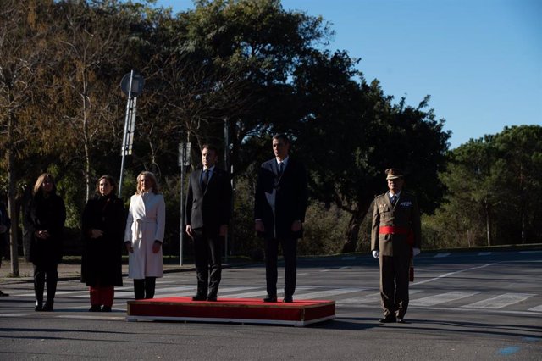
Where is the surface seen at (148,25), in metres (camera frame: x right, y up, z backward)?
(-4.61, 5.82, -38.50)

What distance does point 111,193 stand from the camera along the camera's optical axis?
558 inches

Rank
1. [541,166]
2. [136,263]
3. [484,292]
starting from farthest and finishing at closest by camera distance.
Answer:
[541,166] → [484,292] → [136,263]

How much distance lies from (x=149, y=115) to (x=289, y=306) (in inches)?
892

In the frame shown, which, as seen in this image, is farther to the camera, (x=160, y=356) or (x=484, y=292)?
(x=484, y=292)

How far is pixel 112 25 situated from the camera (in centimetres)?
3100

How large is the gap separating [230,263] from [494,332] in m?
22.6

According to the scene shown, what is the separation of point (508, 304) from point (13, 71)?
45.9ft

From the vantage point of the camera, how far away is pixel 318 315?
39.0 ft

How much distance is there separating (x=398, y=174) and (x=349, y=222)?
46.5 metres

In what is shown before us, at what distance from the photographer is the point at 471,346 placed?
998cm

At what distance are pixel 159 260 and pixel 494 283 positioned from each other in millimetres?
10080

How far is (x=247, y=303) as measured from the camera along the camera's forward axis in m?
11.8

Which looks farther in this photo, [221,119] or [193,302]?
[221,119]

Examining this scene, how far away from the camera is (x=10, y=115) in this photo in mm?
24703

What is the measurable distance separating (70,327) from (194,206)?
2198 mm

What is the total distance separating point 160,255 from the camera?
1397 centimetres

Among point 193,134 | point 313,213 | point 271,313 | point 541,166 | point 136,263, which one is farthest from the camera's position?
point 541,166

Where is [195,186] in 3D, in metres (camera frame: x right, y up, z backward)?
(-0.94, -0.07, -12.62)

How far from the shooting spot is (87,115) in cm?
2750

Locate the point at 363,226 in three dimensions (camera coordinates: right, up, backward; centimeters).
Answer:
(564, -281, -6219)

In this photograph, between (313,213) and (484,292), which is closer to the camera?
(484,292)

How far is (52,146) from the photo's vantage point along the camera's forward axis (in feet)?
91.8
